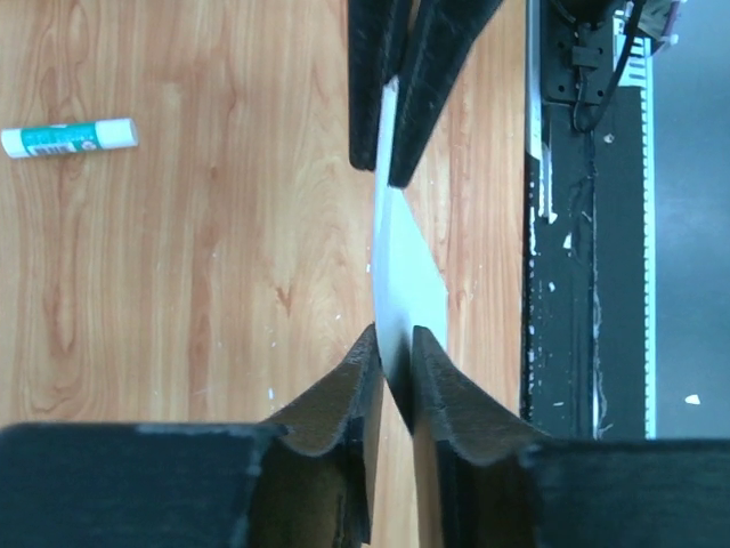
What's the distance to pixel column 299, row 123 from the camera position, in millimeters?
402

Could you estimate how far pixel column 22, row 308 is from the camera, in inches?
14.5

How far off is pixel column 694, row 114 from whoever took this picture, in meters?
0.460

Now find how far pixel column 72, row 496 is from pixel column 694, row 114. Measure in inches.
22.6

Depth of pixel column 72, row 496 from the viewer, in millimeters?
32

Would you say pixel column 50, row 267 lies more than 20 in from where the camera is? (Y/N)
N

